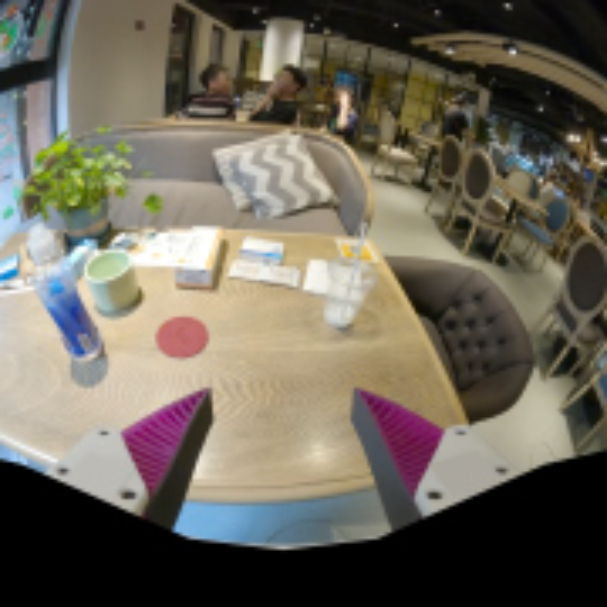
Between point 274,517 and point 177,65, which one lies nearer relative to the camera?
point 274,517

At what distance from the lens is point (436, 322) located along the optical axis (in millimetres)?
1011

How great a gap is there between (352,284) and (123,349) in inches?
15.82

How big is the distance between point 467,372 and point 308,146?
130.2 cm

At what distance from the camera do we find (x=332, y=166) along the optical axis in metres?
1.390

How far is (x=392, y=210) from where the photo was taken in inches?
116.09

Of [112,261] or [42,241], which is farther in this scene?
[112,261]

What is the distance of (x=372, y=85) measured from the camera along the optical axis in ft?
15.577

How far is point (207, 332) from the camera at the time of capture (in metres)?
0.486

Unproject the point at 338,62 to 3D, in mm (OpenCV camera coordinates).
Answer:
(822, -4844, 4438)

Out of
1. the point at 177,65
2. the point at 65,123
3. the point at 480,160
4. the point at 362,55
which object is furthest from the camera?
the point at 362,55

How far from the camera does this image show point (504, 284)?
2.252 m

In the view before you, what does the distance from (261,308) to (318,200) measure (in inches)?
37.59

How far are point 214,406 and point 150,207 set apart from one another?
20.06 inches

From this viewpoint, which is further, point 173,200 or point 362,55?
point 362,55

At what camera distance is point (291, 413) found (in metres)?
0.406

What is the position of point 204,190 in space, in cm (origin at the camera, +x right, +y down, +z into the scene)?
(-49.7, -56.5, 134.5)

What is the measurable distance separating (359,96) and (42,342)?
6522mm

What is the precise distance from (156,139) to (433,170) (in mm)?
4294

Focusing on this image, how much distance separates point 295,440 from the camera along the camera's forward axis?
0.375 meters

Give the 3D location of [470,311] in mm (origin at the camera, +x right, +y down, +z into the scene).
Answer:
(563, 38, 879)

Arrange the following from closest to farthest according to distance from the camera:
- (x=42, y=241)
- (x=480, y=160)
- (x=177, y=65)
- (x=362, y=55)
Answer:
1. (x=42, y=241)
2. (x=480, y=160)
3. (x=177, y=65)
4. (x=362, y=55)

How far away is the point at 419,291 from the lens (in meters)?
0.971
